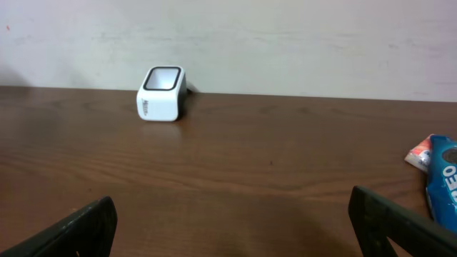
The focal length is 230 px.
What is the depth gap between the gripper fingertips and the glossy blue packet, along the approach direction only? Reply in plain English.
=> Approx. 161 mm.
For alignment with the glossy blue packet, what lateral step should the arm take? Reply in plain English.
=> Looks like 269 mm to the right.
